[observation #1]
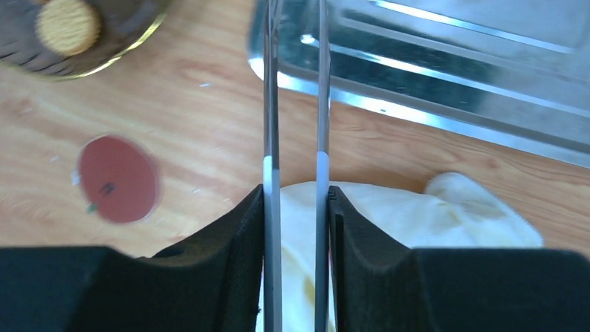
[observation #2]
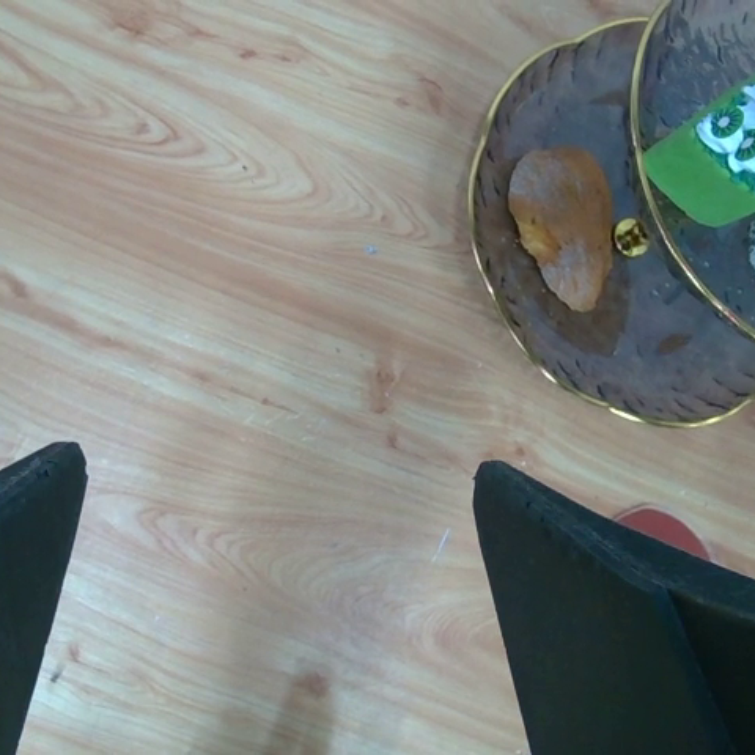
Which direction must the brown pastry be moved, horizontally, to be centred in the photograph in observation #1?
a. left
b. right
b
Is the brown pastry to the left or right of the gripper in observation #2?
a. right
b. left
a
